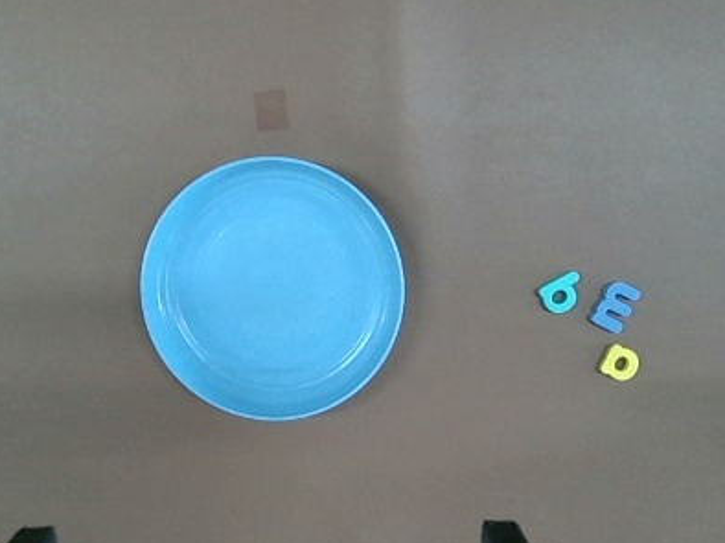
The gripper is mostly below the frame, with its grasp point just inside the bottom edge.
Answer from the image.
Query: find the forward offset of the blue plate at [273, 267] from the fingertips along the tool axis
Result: That'd be 38.7 centimetres.
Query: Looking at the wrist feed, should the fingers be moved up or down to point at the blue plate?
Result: Shift up, then it points at the blue plate.
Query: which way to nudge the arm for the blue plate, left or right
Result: Confirmed: left.
